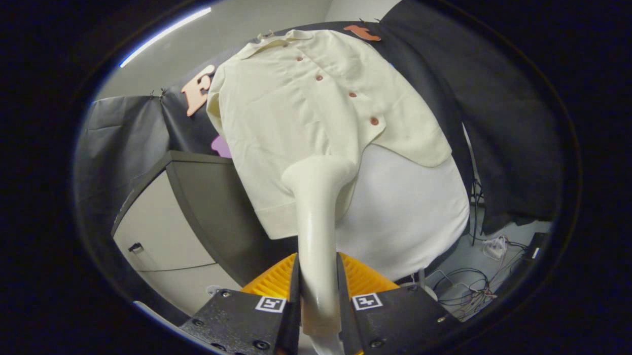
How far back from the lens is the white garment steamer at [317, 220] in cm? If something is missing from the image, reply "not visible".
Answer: The camera is 14.1 cm from the white garment steamer at [317, 220].
